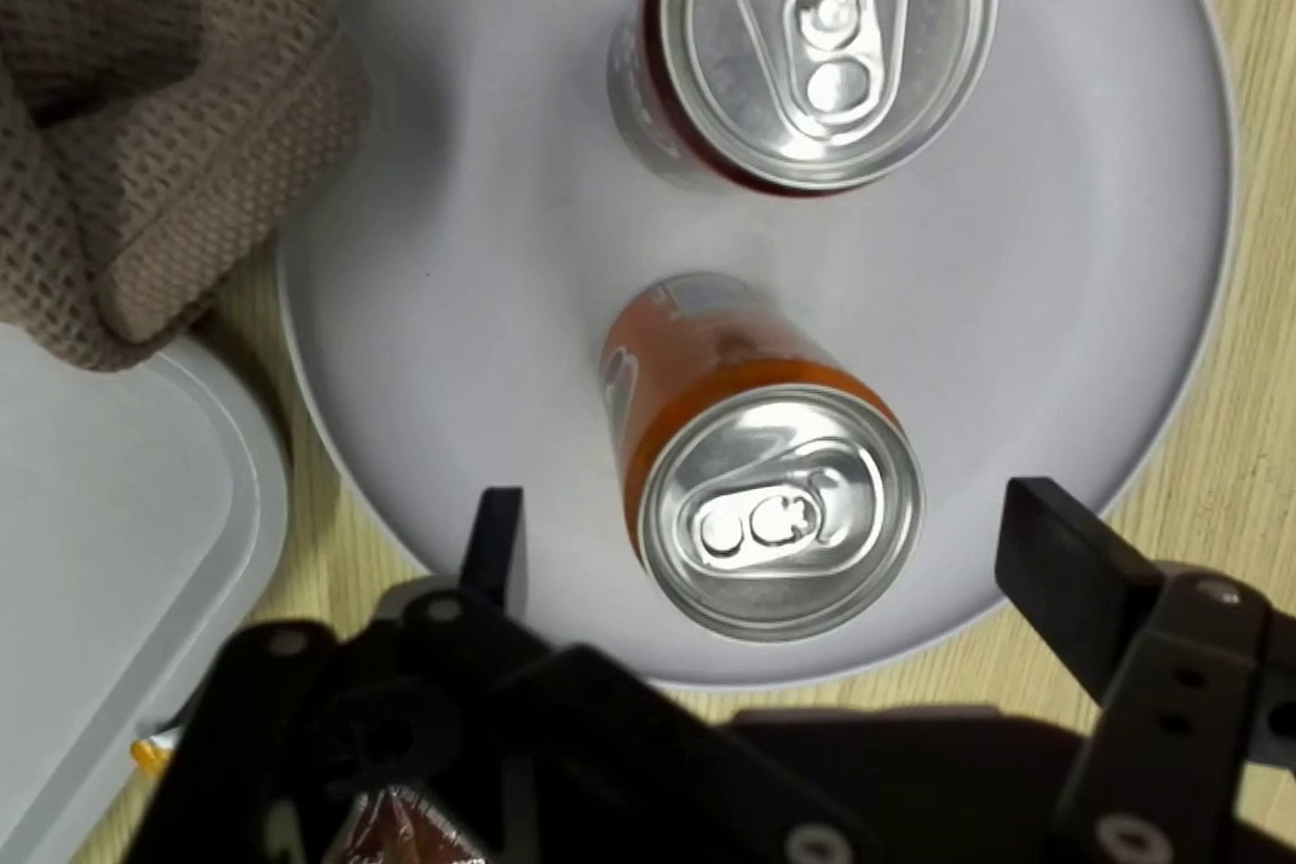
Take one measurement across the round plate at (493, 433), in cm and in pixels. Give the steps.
Real size ≈ 26.4 cm
Edges: (289, 341), (1204, 341)
Size in the image = 1204 − 289 = 915 px
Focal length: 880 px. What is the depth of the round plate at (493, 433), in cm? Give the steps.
Depth = focal length × real size ÷ size in the image = 880 × 26.4 ÷ 915 = 25.4 cm
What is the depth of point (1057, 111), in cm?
24.6
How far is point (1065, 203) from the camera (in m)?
0.254
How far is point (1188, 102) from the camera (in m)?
0.243
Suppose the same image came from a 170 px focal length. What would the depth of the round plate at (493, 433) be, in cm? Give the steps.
Depth = focal length × real size ÷ size in the image = 170 × 26.4 ÷ 915 = 4.9 cm
